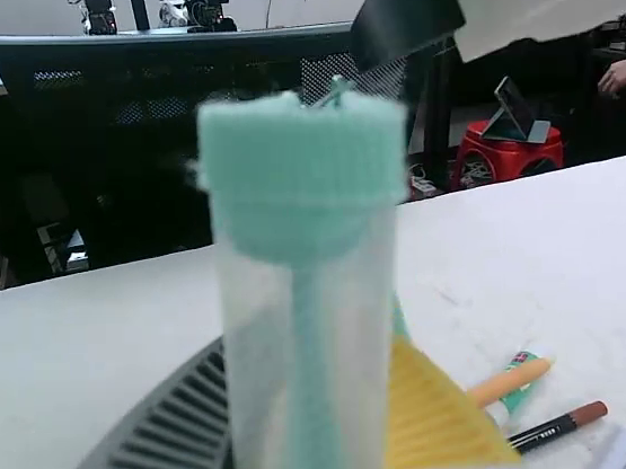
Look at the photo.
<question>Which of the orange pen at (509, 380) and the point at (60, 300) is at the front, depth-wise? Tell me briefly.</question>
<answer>The orange pen at (509, 380) sits closer.</answer>
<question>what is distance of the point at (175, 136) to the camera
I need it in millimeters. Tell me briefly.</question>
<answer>Maybe 598 mm.</answer>
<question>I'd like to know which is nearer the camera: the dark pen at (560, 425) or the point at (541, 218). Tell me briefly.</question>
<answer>It's the dark pen at (560, 425).</answer>
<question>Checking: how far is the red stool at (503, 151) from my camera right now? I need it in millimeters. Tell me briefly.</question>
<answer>The depth is 1532 mm.</answer>
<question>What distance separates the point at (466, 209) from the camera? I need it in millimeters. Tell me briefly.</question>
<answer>Maybe 535 mm.</answer>
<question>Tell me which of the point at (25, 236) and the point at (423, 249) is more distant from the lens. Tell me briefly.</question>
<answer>The point at (25, 236) is the more distant one.</answer>
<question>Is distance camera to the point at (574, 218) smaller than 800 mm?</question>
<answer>yes</answer>
